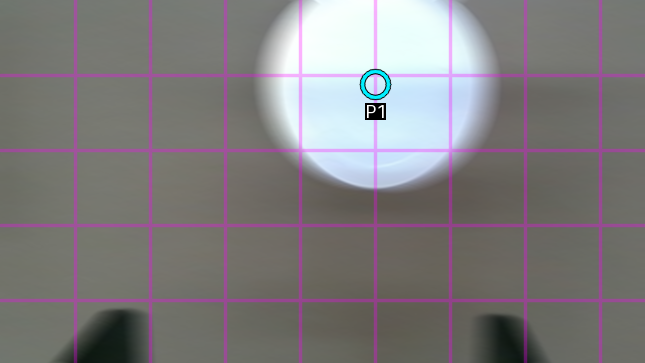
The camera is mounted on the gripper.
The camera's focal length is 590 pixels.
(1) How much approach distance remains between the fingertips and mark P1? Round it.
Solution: Around 35 cm.
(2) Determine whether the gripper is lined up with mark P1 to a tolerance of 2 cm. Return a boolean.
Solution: False
